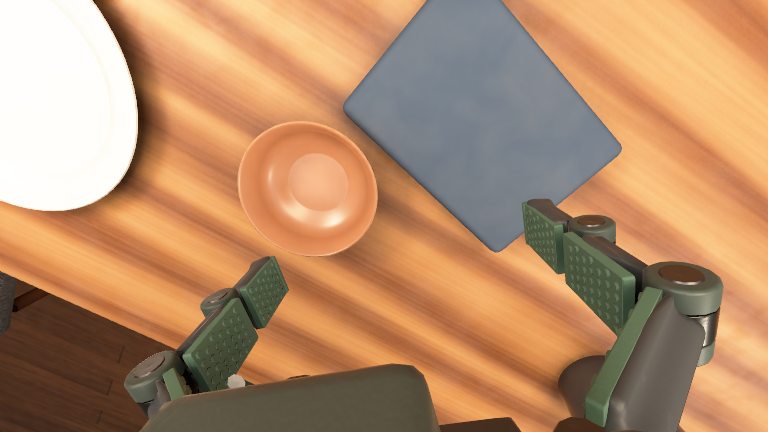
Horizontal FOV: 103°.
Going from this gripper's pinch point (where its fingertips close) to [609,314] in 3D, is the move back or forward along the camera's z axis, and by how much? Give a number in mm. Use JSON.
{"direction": "back", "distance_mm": 71}

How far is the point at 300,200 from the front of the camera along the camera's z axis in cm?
30.2

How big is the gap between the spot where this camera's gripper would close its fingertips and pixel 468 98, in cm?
14.6

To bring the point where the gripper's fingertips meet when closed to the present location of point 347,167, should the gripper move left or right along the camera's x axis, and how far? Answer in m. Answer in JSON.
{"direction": "left", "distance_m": 0.041}

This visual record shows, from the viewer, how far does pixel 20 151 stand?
0.300 meters

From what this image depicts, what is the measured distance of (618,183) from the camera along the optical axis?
289mm

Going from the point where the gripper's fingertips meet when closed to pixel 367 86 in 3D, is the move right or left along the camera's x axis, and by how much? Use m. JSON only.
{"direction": "left", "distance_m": 0.020}

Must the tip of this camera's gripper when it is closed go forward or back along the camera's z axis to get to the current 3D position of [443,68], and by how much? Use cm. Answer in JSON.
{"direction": "forward", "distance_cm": 6.5}

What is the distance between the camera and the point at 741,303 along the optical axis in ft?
1.076

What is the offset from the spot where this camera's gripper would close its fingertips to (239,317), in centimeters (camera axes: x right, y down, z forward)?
(-7.1, 2.7, -3.6)

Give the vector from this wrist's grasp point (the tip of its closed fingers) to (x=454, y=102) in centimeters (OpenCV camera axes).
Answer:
(4.9, -11.0, 7.3)

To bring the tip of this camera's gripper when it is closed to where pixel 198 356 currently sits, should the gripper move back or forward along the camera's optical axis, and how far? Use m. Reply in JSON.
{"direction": "back", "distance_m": 0.061}

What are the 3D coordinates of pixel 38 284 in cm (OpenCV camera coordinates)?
(-41.2, 8.2, 36.3)

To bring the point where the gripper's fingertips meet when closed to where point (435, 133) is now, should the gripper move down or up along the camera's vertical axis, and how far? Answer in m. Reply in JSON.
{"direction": "up", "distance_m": 0.087}

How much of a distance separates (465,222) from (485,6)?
0.169 meters

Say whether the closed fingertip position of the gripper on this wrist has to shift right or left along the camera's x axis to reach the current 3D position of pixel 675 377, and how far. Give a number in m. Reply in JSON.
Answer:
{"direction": "right", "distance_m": 0.057}

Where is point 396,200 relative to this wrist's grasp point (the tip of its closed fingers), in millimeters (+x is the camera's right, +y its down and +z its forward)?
(5, -34, 134)

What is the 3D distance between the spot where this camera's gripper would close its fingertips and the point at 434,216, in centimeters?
14.6

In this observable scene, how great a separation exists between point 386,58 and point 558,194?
0.185m

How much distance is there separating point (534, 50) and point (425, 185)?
0.131 metres
